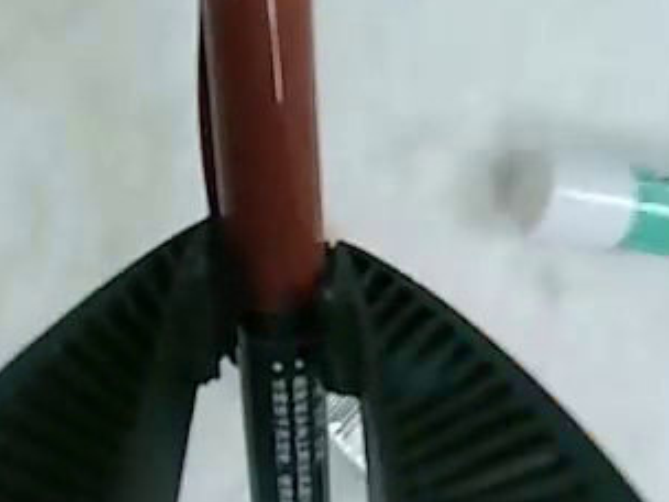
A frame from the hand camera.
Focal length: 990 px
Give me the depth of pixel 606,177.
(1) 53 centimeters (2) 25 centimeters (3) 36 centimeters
2
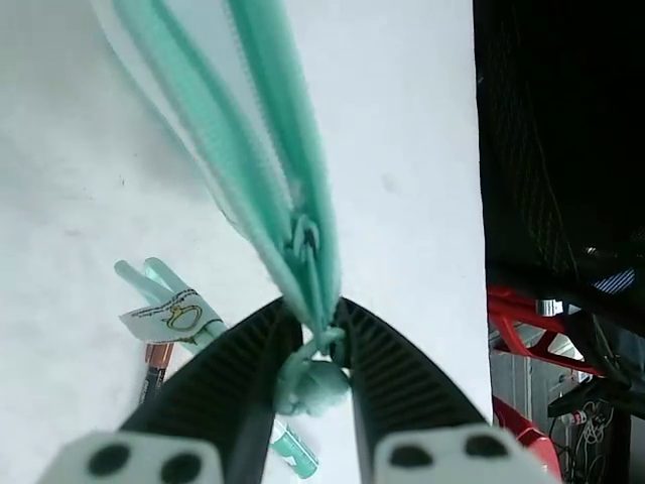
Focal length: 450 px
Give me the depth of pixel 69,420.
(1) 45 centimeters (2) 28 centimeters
2
